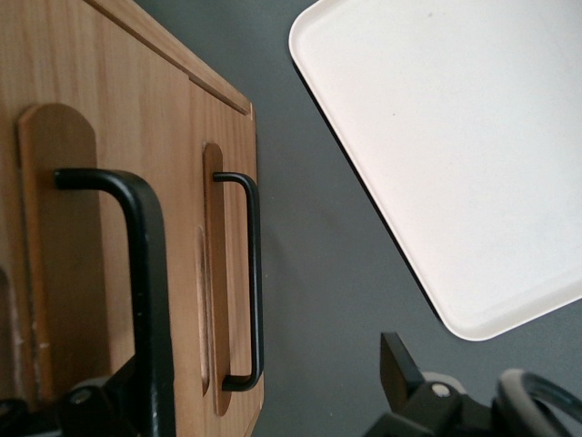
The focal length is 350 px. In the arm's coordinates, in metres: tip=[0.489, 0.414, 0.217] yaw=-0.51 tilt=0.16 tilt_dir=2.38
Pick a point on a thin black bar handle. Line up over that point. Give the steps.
Thin black bar handle: at (233, 382)
Spot straight below the gripper: (320, 248)
Error right in the image ≈ -0.057 m
Error up in the image ≈ -0.083 m
Image right, in the arm's axes = (cos(yaw), sin(yaw)) = (cos(-0.51), sin(-0.51)) = (0.873, -0.488)
Image up, in the arm's axes = (-sin(yaw), cos(yaw)) = (0.488, 0.873)
Move = error right · image right + error up · image up = -0.057 · (0.873, -0.488) + (-0.083) · (0.488, 0.873) = (-0.090, -0.045) m
New position = tip + move = (0.489, 0.414) + (-0.090, -0.045) = (0.399, 0.369) m
Distance to move = √((-0.090)² + (-0.045)²) = 0.101 m
Already lined up (within 0.02 m)? 0.101 ≥ 0.02, so no
